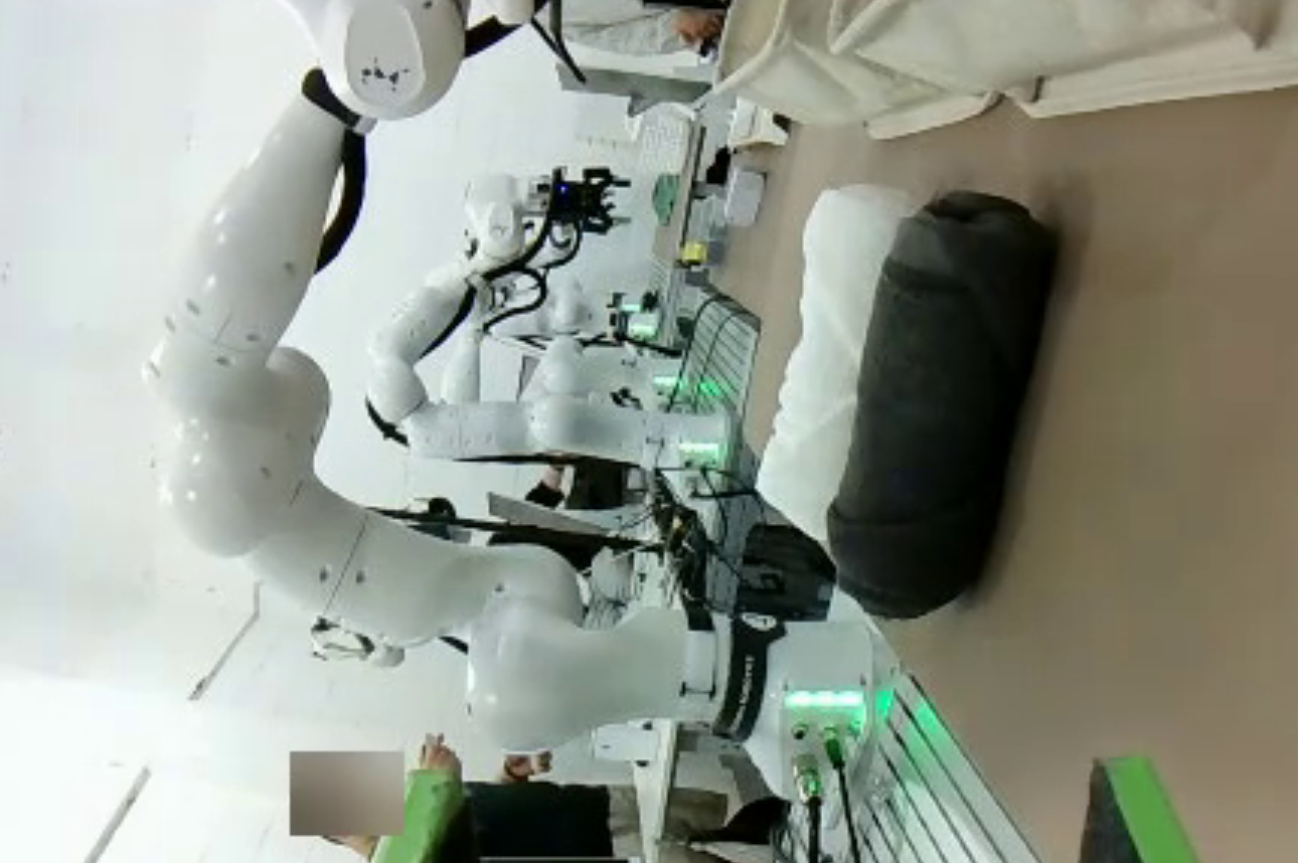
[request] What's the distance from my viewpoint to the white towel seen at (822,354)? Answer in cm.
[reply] Maybe 66.4 centimetres.
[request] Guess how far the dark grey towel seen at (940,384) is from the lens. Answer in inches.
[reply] Close to 19.9 inches.
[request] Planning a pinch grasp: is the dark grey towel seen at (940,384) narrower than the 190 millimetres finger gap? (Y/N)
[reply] Y
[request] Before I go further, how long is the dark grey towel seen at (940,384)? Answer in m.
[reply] Probably 0.216 metres.
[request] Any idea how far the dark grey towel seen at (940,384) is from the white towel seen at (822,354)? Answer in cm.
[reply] I get 17.1 centimetres.
